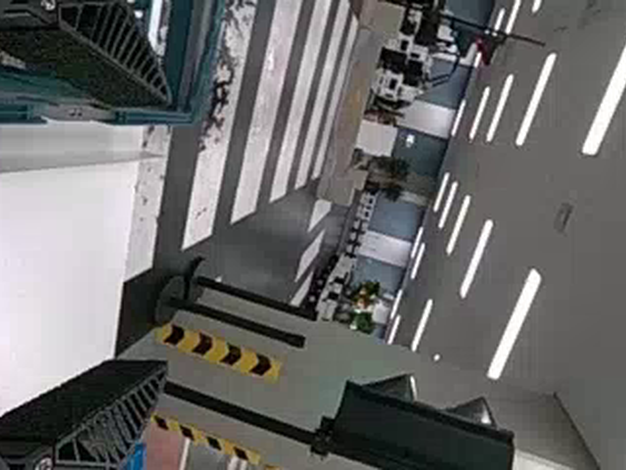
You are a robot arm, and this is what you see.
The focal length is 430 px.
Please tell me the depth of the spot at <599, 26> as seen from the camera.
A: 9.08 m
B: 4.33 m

B: 4.33 m

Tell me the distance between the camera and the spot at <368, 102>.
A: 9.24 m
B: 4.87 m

A: 9.24 m

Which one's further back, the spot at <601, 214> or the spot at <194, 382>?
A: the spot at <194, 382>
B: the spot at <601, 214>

B: the spot at <601, 214>

